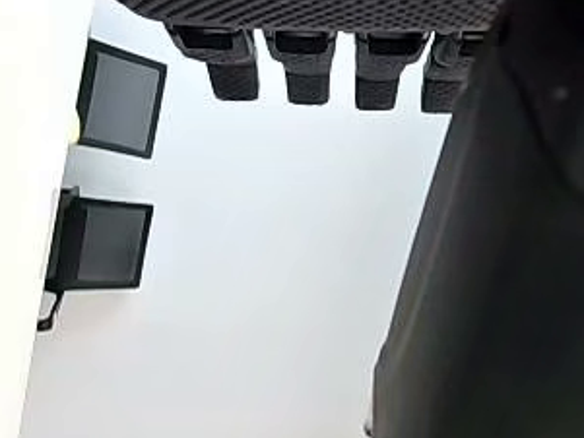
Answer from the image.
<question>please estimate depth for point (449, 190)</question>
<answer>0.054 meters</answer>
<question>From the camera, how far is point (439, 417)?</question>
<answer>0.054 meters</answer>
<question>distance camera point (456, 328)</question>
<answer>0.051 meters</answer>
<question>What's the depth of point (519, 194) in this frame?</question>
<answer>0.045 meters</answer>
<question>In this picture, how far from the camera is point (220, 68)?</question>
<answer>0.136 meters</answer>
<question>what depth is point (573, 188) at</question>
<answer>0.042 meters</answer>
